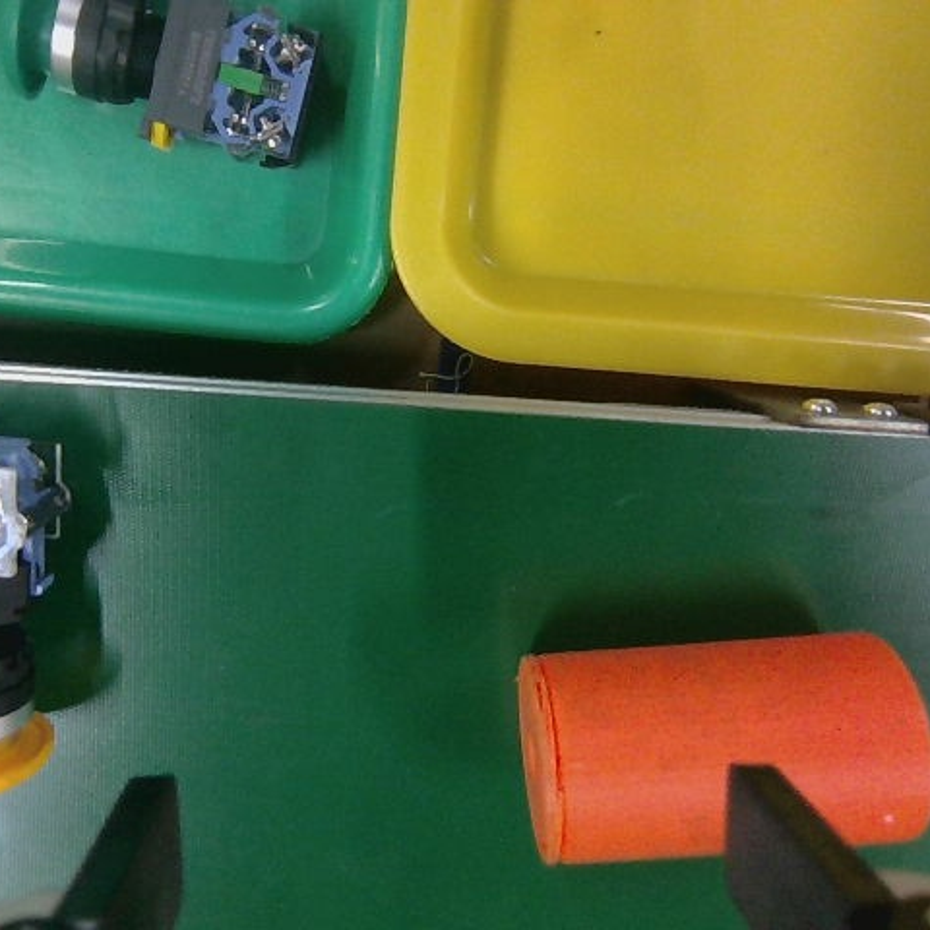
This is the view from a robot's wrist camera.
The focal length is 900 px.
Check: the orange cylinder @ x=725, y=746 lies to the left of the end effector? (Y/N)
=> N
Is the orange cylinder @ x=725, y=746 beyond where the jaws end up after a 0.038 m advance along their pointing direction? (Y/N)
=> N
